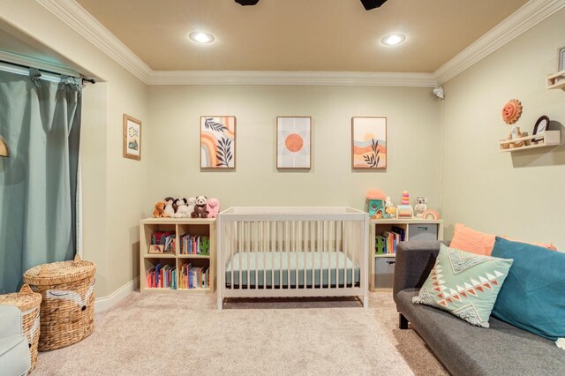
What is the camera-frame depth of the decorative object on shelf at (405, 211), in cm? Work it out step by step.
Opposite edges: (396, 211), (413, 211)
Real size across the line of sight ≈ 18.0 cm
Size in the image = 413 - 396 = 17 px
Focal length ≈ 270 px
Depth = focal length · real size / size in the image = 270 · 18.0 / 17 = 285.9 cm
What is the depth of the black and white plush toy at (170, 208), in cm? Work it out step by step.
Opposite edges: (169, 196), (169, 217)
Real size across the line of sight ≈ 22.3 cm
Size in the image = 217 - 196 = 21 px
Depth = focal length · real size / size in the image = 270 · 22.3 / 21 = 286.7 cm
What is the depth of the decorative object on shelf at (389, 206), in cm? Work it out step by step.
Opposite edges: (389, 196), (389, 218)
Real size across the line of sight ≈ 23.6 cm
Size in the image = 218 - 196 = 22 px
Depth = focal length · real size / size in the image = 270 · 23.6 / 22 = 289.6 cm
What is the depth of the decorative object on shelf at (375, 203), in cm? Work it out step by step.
Opposite edges: (375, 189), (375, 217)
Real size across the line of sight ≈ 31.9 cm
Size in the image = 217 - 189 = 28 px
Depth = focal length · real size / size in the image = 270 · 31.9 / 28 = 307.6 cm
